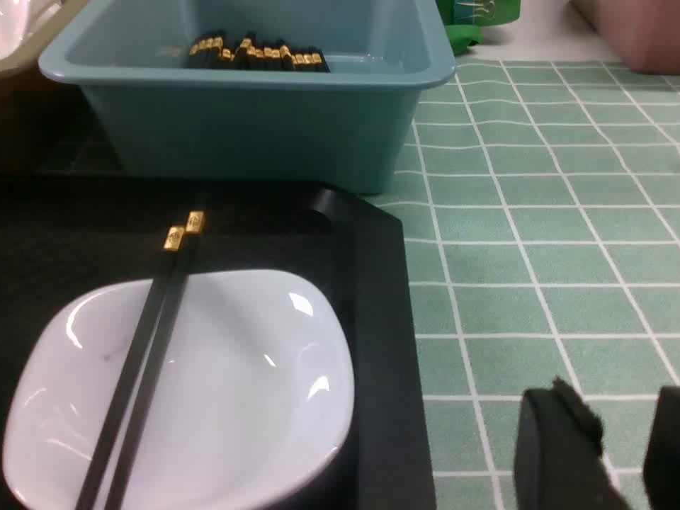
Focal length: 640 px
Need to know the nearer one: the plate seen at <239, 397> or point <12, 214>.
the plate seen at <239, 397>
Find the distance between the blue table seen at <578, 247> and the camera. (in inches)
15.2 inches
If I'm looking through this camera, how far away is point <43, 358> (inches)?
10.6 inches
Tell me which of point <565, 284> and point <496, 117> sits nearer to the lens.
point <565, 284>
